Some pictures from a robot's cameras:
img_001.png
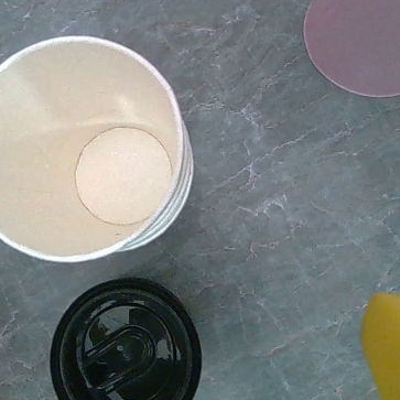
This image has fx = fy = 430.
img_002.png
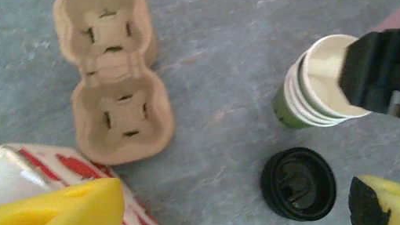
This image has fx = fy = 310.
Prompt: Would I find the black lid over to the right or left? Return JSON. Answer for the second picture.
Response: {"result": "right"}

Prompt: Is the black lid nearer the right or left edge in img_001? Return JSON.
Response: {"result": "left"}

